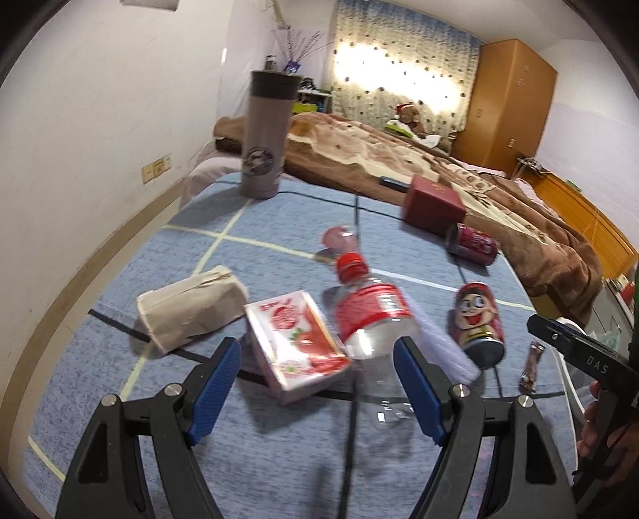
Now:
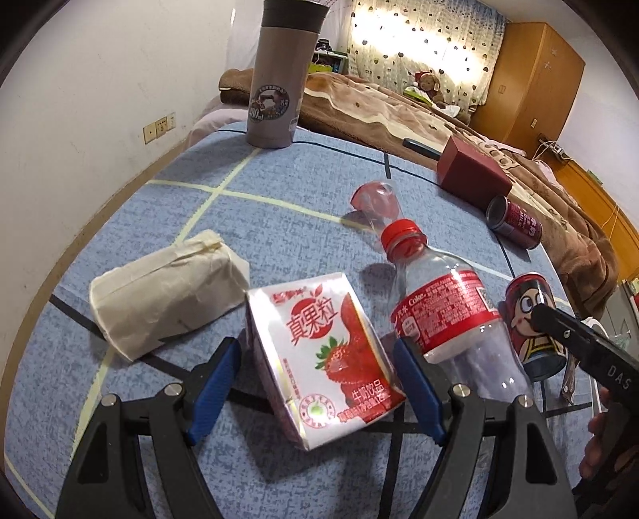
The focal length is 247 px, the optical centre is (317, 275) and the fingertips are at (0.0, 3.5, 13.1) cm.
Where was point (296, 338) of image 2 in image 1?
[275, 329]
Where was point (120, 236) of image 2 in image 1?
[147, 268]
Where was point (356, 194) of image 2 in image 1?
[325, 235]
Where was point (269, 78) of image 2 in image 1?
[257, 140]
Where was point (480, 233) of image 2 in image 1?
[437, 257]
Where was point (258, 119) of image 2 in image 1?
[250, 174]
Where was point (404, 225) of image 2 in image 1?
[351, 257]
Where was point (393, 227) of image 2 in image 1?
[343, 259]
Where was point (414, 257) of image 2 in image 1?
[356, 279]
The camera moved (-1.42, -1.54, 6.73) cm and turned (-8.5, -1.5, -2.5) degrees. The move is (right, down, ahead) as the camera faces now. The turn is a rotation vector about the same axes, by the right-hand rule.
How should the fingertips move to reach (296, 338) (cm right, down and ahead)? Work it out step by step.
In image 1: (275, 329)
Lens distortion: small
Corrected for the turn = (275, 329) rotated by (8.5, 1.5, 2.5) degrees = (281, 290)
Parallax in y = 290 − 338 = -48 px
Pixels from centre = 290 − 275 = 15 px
Depth = (focal length × move down − pixels from centre × move ahead) ÷ parallax = (247 × (-1.54) − 15 × 6.73) ÷ (-48) = (-380.38 − 100.95) ÷ (-48) = -481.33 ÷ (-48) = 10.0 cm
Right of the camera = (x − centre x) × depth ÷ focal length = (296 − 317) × 10.0 ÷ 247 = -0.9 cm
Down from the camera = (y − centre y) × depth ÷ focal length = (338 − 275) × 10.0 ÷ 247 = 2.6 cm
Offset = (right, down, depth) − fingertips = (-0.9, 2.6, 10.0) − (0.0, 3.5, 13.1) = (-0.9, -0.9, -3.1) cm
If I closed now, would that point be between the fingertips? maybe
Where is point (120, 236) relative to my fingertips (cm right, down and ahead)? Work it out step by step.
In image 1: (147, 268)
Lens distortion: too large to triangulate
Depth by eye ≈ 14.8 cm
Right of the camera ≈ -15.7 cm
Down from the camera ≈ -3.2 cm
Offset = (right, down, depth) − fingertips = (-15.7, -3.2, 14.8) − (0.0, 3.5, 13.1) = (-15.7, -6.7, 1.7) cm
If I closed now, would that point be between the fingertips? no
